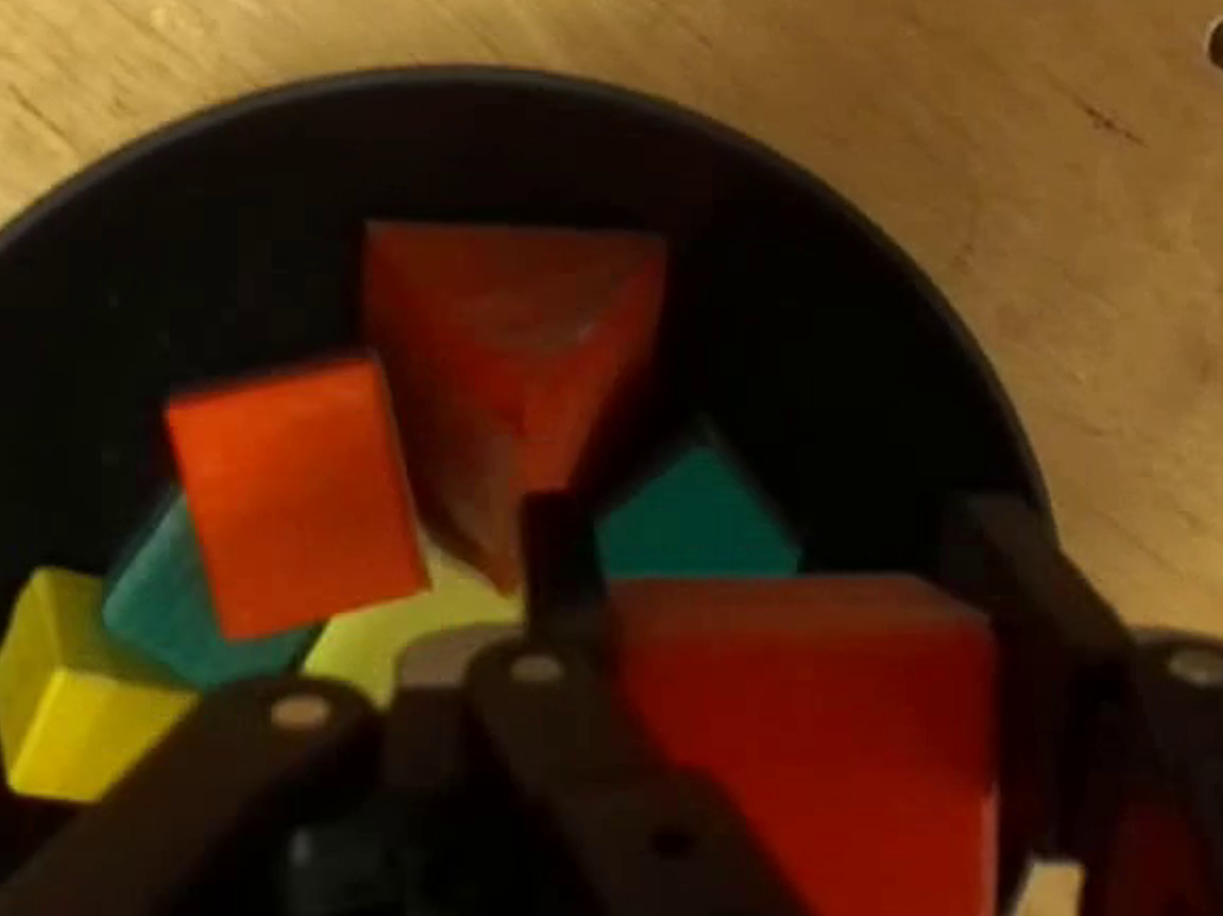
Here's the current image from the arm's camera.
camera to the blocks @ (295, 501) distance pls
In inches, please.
Depth: 8.0 in.
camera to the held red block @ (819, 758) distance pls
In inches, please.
Depth: 6.0 in.
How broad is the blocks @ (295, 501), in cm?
I'd put it at 2.9 cm.
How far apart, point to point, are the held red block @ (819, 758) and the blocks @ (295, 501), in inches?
Looks like 3.2 in.
